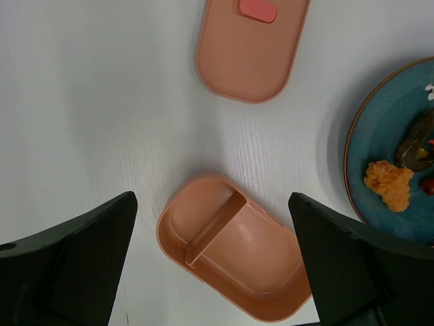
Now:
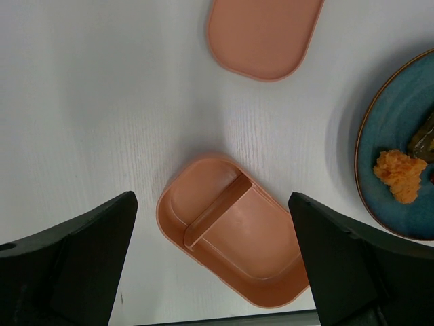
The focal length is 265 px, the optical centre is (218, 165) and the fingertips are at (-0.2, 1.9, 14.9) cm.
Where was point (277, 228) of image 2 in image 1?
[274, 242]
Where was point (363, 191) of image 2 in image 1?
[355, 201]
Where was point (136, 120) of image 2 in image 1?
[135, 145]
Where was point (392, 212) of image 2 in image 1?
[385, 220]
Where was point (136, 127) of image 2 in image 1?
[135, 151]
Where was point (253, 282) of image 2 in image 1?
[256, 297]
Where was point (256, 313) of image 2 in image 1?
out of view
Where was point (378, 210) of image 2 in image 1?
[371, 220]
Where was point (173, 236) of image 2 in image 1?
[174, 254]
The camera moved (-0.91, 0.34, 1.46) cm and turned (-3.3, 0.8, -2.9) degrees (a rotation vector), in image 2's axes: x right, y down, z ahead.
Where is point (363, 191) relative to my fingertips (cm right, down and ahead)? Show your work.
Match in image 1: (355, 201)
Lens distortion: small
With the camera's turn undone = (355, 201) rotated by (3.3, -0.8, 2.9) degrees = (348, 192)
Shift in x = 348 - 363 = -15 px
Pixels from centre = 348 - 218 = 130 px
Depth = (focal length * move right - pixels from centre * move ahead) / shift = (265 * (-0.91) - 130 * 1.46) / (-15) = (-241.15 - 189.8) / (-15) = -430.95 / (-15) = 28.7 cm
Right of the camera ~ 15.9 cm
Down from the camera ~ 2.8 cm
Offset = (right, down, depth) - fingertips = (15.9, 2.8, 28.7) - (-0.2, 1.9, 14.9) = (16.1, 0.9, 13.8) cm
Between the fingers? no
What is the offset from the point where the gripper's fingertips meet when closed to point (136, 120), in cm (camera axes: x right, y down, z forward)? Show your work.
Match in image 1: (135, 145)
Lens distortion: small
With the camera's turn undone = (135, 145) rotated by (3.3, -0.8, 2.9) degrees = (132, 125)
Shift in y = 125 - 120 = 5 px, too small to triangulate
Depth by eye ~ 27.2 cm
Right of the camera = (x - centre x) * depth / focal length = (136 - 218) * 27.2 / 265 = -8.4 cm
Down from the camera = (y - centre y) * depth / focal length = (120 - 165) * 27.2 / 265 = -4.6 cm
Offset = (right, down, depth) - fingertips = (-8.4, -4.6, 27.2) - (-0.2, 1.9, 14.9) = (-8.2, -6.5, 12.3) cm
Between the fingers? no
